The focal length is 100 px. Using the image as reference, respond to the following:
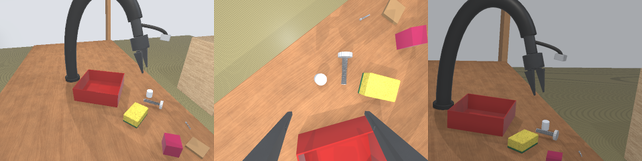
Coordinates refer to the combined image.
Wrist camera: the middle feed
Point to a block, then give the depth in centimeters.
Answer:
(411, 37), 26.4 centimeters

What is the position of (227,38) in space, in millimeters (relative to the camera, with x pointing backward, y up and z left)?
(-1001, 425, 949)

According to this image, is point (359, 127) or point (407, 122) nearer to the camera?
point (359, 127)

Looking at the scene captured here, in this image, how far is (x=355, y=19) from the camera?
11.17 inches

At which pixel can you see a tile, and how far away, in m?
(393, 11), 0.291 m

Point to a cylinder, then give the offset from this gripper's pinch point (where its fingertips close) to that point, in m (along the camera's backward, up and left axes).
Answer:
(320, 79), offset (-0.101, 0.049, 0.012)

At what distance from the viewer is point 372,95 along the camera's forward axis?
0.27 meters

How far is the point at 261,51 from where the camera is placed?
1061 mm

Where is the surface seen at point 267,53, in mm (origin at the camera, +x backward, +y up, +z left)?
(-1072, 292, 577)

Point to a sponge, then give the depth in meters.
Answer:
(378,86), 0.270 meters

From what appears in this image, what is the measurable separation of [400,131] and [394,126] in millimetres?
32

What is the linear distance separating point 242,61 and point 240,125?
1043 millimetres

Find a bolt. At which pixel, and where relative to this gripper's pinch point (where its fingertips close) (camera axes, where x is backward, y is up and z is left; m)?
(344, 64), offset (-0.119, 0.090, -0.052)

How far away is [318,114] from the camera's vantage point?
28.9 cm

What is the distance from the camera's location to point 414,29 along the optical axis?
26.2cm

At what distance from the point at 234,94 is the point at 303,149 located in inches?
8.50

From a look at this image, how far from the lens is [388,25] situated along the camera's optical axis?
30.2 centimetres

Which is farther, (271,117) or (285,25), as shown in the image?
(285,25)

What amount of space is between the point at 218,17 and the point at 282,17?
60.3 centimetres

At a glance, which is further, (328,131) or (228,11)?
(228,11)

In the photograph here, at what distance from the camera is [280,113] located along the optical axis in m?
0.27

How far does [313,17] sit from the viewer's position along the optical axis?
111.8cm
